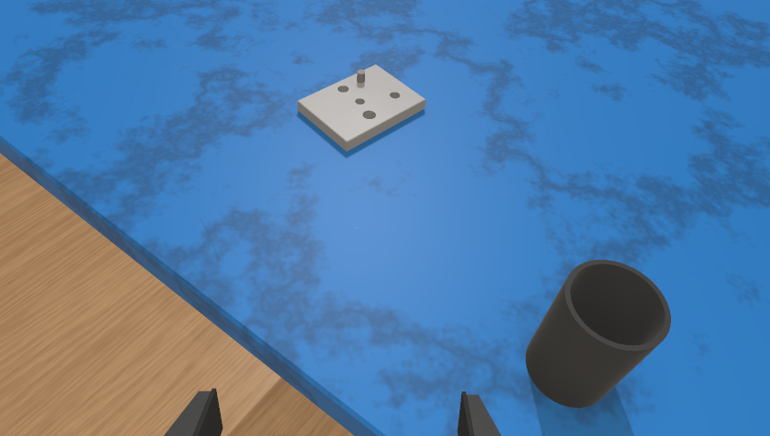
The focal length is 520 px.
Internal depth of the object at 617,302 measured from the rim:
6.0 cm
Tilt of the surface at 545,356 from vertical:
1 deg
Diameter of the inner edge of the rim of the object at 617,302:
4.1 cm
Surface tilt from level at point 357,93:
0 deg
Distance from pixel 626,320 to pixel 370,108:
23.0 cm
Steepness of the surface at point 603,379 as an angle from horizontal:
89 deg
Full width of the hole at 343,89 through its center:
0.9 cm
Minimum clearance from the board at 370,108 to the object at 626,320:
17.9 cm
